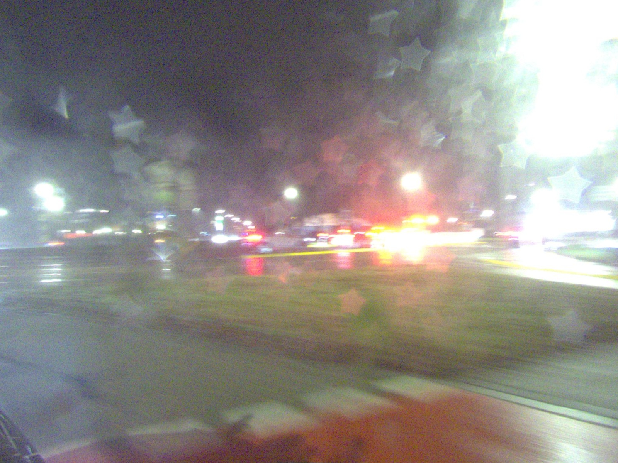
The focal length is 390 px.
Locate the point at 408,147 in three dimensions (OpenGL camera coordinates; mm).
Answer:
(3442, 2834, -13443)

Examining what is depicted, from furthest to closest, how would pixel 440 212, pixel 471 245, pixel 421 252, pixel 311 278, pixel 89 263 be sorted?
pixel 440 212 > pixel 471 245 > pixel 421 252 > pixel 89 263 > pixel 311 278

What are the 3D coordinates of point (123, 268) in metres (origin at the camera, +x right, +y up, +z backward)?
(-7.58, -1.47, -15.68)

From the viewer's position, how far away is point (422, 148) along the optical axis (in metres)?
13.2

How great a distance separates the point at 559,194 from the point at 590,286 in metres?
71.6

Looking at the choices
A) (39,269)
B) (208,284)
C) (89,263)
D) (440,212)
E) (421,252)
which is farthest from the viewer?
(440,212)

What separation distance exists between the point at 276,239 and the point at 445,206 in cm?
2796

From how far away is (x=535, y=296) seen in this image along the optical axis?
6.79 metres

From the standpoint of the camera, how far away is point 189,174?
9.84 meters

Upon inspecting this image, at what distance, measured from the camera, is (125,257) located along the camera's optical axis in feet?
72.6

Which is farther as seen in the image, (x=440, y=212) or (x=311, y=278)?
(x=440, y=212)

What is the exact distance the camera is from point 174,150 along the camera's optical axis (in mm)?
9091

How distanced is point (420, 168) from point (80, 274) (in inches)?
504

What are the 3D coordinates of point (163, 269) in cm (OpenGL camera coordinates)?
(-590, -148, -1560)

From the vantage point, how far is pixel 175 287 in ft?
28.7

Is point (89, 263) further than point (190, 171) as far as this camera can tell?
Yes

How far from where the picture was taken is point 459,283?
8.53 metres

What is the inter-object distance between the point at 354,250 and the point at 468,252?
690 inches

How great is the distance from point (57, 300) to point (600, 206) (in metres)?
37.8

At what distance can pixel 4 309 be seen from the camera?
767cm

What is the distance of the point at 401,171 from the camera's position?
44.7 ft

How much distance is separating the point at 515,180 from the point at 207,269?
1129 centimetres
